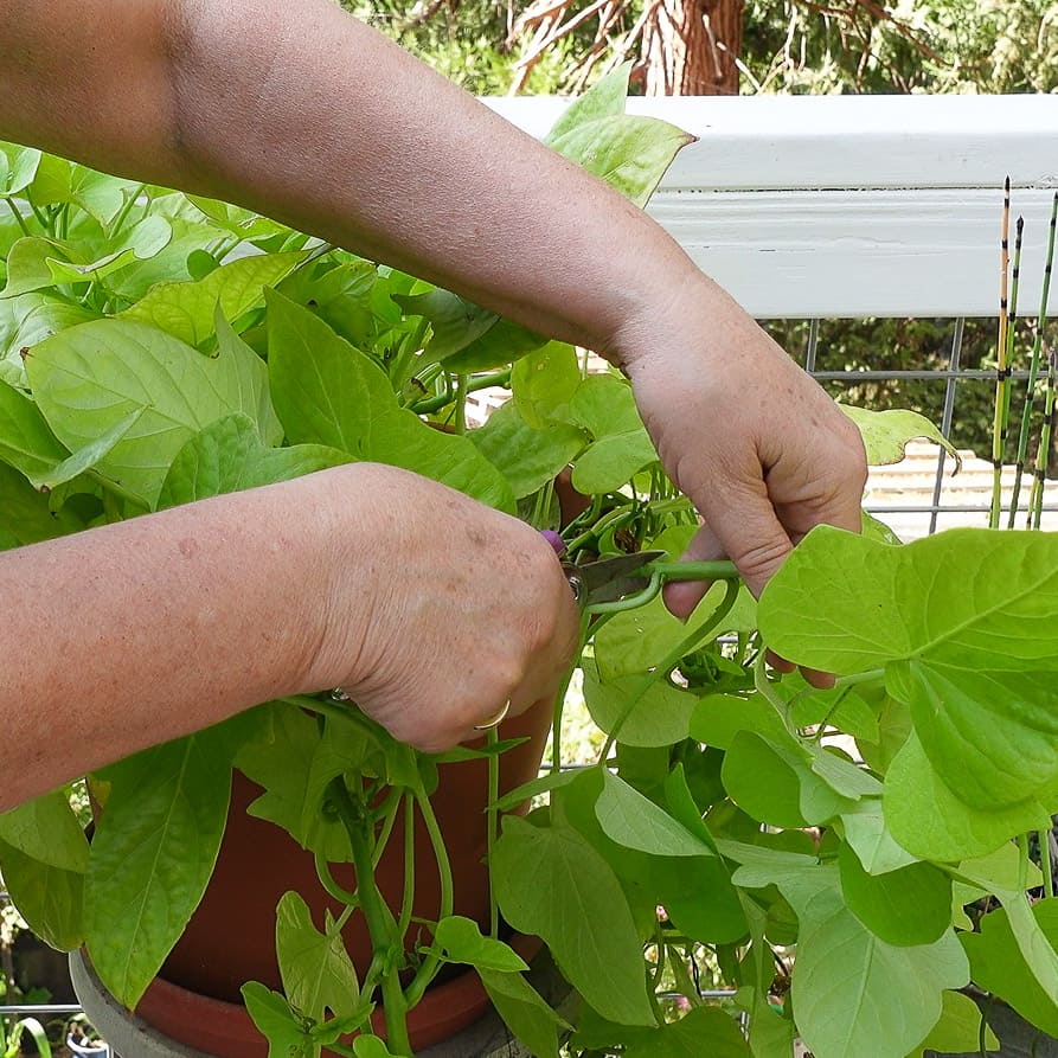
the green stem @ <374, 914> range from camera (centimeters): 100.4
